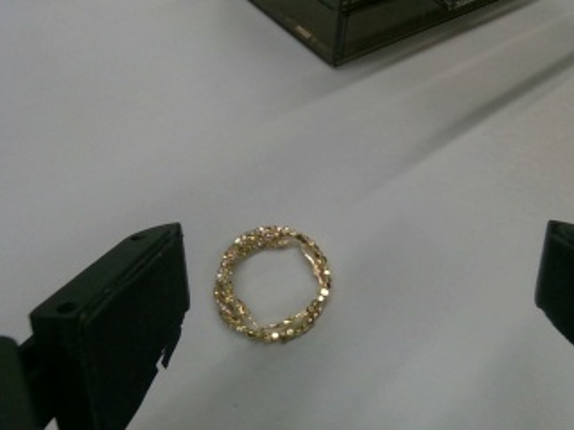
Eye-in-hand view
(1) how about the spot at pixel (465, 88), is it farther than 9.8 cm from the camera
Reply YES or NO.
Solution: YES.
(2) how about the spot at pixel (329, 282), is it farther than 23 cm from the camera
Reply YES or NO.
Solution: NO.
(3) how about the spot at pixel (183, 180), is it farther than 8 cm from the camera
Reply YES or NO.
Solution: YES.
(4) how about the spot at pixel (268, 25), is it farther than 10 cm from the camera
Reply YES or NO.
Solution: YES.
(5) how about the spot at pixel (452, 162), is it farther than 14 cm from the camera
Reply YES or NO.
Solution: YES.
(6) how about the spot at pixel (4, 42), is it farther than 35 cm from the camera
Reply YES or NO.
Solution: NO.
